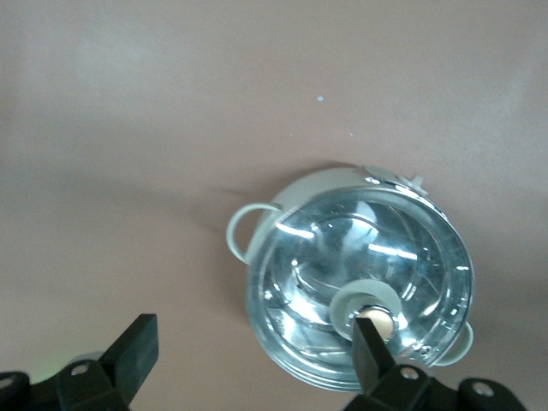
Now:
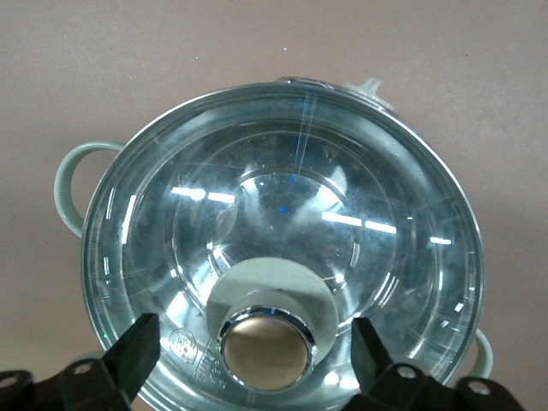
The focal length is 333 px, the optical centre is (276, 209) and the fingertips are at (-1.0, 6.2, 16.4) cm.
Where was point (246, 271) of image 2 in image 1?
[356, 286]
